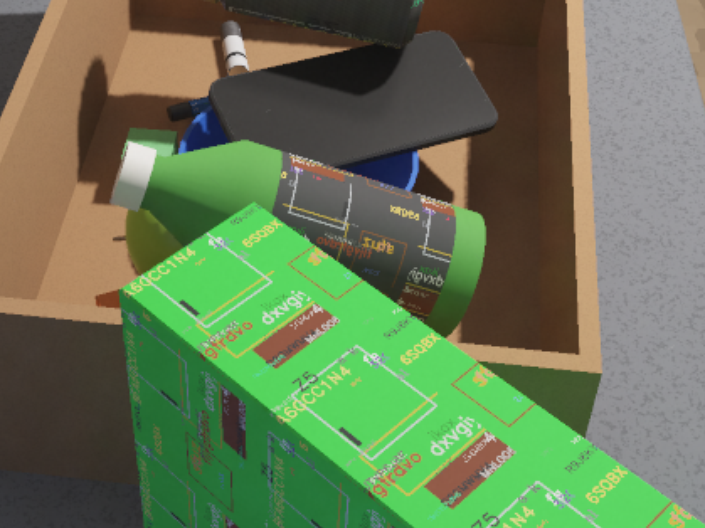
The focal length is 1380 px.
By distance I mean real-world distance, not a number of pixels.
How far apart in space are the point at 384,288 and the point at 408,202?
0.138ft

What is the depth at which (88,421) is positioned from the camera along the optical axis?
65.4 cm

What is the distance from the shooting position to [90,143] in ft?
2.824

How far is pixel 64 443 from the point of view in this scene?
66.8 cm

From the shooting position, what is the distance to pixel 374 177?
825 mm

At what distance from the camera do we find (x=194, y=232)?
2.037ft

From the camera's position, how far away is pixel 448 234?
0.638m

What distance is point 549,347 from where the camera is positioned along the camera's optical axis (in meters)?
0.716

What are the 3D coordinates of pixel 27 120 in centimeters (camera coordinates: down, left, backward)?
(-7.5, 17.0, -71.4)

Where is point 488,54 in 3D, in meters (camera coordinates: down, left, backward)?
(-0.143, -0.093, -0.944)

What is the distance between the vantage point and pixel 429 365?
0.390 m

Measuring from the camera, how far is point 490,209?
0.836 meters

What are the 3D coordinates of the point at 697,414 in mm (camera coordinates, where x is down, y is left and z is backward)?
(79, -181, -736)
